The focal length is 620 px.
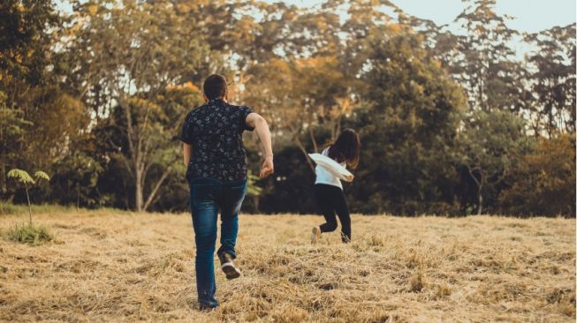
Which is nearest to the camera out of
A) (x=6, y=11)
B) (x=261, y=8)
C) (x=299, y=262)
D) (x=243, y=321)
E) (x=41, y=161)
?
(x=243, y=321)

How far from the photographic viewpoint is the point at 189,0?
2742 centimetres

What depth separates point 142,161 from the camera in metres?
22.9

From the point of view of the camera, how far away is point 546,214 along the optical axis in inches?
890

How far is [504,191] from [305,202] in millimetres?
8483

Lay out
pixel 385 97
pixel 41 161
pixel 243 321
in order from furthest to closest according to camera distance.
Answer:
pixel 385 97
pixel 41 161
pixel 243 321

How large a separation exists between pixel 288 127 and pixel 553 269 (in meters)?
22.8

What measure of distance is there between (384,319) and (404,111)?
21576mm

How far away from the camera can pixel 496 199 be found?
82.2 ft

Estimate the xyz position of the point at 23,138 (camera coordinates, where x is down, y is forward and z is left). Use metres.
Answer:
(-0.64, 17.58, 7.48)

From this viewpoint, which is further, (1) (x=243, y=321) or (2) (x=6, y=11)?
(2) (x=6, y=11)

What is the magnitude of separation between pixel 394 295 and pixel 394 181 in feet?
67.0

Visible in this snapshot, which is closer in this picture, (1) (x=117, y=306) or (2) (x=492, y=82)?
(1) (x=117, y=306)

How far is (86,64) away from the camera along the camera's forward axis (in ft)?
69.9

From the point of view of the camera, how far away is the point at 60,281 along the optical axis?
7070 mm

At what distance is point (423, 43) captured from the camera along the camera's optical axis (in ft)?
98.5

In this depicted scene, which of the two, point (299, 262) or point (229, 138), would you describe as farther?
point (299, 262)

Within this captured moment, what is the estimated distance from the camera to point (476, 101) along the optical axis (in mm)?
30406

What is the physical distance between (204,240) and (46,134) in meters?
14.6

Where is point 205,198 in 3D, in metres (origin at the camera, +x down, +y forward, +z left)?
(0.31, 5.30, 0.71)

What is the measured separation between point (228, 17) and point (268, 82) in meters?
4.23

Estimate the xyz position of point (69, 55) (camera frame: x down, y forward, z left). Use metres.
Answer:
(-3.29, 19.23, 6.77)

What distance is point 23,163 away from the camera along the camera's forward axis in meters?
17.6
